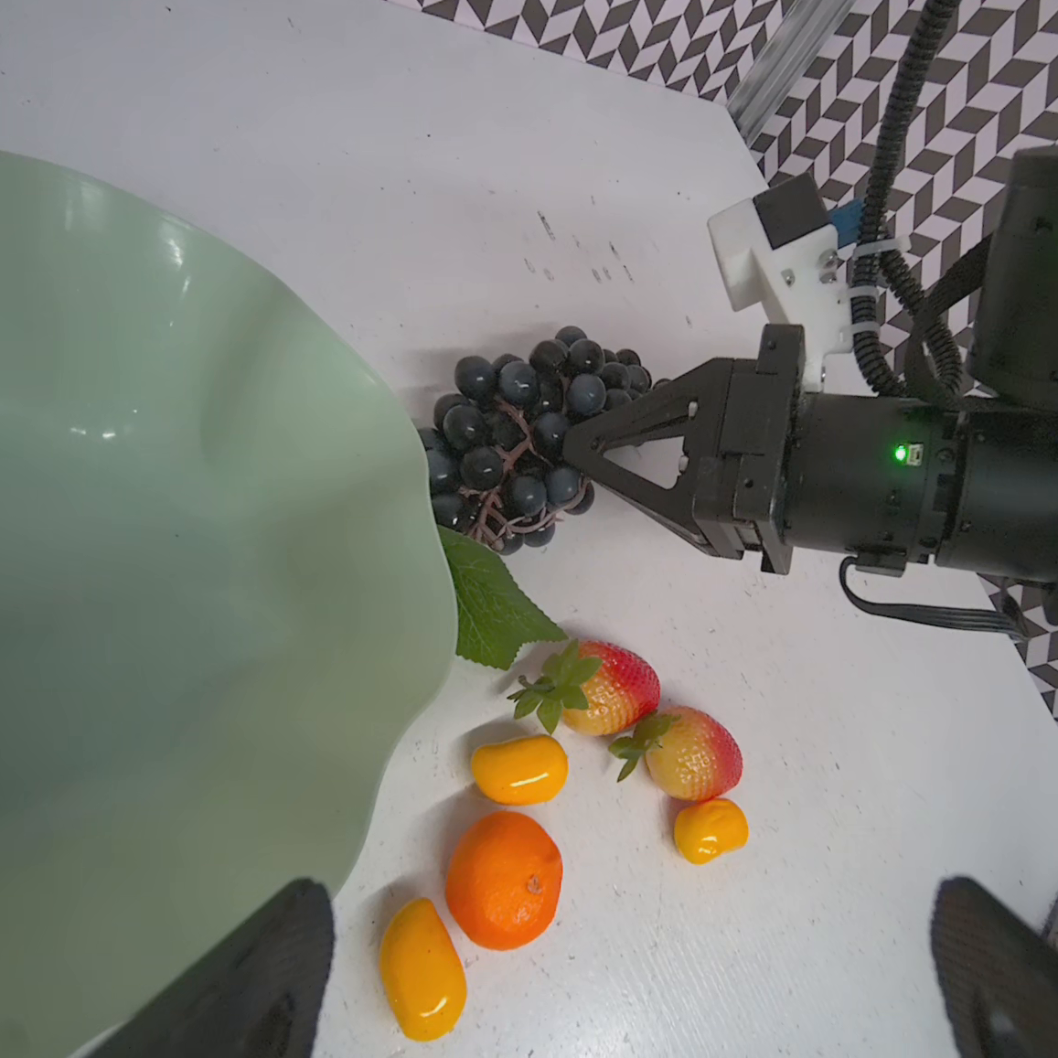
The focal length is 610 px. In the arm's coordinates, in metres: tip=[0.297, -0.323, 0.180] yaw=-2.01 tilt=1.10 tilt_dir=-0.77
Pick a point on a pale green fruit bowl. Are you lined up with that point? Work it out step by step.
Pale green fruit bowl: at (66, 591)
Where the gripper would land, going straight down: (354, 906)
Offset right in the picture ≈ -0.102 m
Offset up in the picture ≈ 0.077 m
Picture right, in the arm's axes = (cos(yaw), sin(yaw)) = (cos(-2.01), sin(-2.01)) = (-0.425, -0.905)
Picture up, in the arm's axes = (-sin(yaw), cos(yaw)) = (0.905, -0.425)
Move = offset right * picture right + offset up * picture up = -0.102 * (-0.425, -0.905) + 0.077 * (0.905, -0.425) = (0.113, 0.060) m
Goal = tip + move = (0.297, -0.323) + (0.113, 0.060) = (0.410, -0.263) m
Length of the move = sqrt(0.113^2 + 0.060^2) = 0.128 m
Lined up (within 0.02 m)? 0.128 >= 0.02, so no
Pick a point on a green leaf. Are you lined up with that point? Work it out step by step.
Green leaf: at (505, 621)
Where the gripper would land, going straight down: (354, 906)
Offset right in the picture ≈ 0.037 m
Offset up in the picture ≈ 0.093 m
Picture right, in the arm's axes = (cos(yaw), sin(yaw)) = (cos(-2.01), sin(-2.01)) = (-0.425, -0.905)
Picture up, in the arm's axes = (-sin(yaw), cos(yaw)) = (0.905, -0.425)
Move = offset right * picture right + offset up * picture up = 0.037 * (-0.425, -0.905) + 0.093 * (0.905, -0.425) = (0.068, -0.073) m
Goal = tip + move = (0.297, -0.323) + (0.068, -0.073) = (0.365, -0.396) m
Length of the move = sqrt(0.068^2 + (-0.073)^2) = 0.100 m
Lined up (within 0.02 m)? 0.100 >= 0.02, so no
